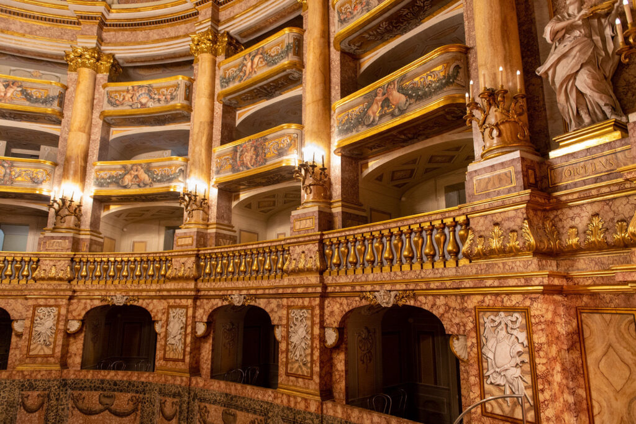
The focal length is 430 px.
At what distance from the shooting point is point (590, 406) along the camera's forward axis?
4766 millimetres

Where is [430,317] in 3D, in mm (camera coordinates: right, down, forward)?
(2403, 2244, 9258)

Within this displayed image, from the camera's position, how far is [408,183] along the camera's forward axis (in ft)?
35.4

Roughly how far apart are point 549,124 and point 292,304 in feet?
17.1

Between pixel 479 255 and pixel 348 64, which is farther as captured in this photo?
pixel 348 64

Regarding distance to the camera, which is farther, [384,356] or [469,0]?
[384,356]

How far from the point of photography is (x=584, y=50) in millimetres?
5391

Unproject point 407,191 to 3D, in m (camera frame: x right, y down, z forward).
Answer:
(2.29, -0.52, 11.15)

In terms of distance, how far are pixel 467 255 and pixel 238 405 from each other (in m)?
5.62

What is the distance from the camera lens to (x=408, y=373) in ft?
31.0

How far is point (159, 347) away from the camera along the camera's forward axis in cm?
1034

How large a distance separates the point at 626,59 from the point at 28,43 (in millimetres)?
16870

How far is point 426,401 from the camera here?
361 inches

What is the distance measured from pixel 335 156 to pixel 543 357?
18.9 ft

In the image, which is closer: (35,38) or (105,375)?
(105,375)

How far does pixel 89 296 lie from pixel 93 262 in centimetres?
90

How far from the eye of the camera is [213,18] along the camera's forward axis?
43.4 ft

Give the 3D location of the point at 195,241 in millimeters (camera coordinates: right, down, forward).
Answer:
(-3197, 769, 11320)

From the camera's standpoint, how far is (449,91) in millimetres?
7328

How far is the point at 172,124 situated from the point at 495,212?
1197cm

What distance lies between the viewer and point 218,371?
394 inches

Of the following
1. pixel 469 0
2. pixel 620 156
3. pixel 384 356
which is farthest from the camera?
pixel 384 356

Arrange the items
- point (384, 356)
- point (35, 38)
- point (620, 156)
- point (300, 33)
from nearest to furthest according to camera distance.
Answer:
point (620, 156) → point (384, 356) → point (300, 33) → point (35, 38)
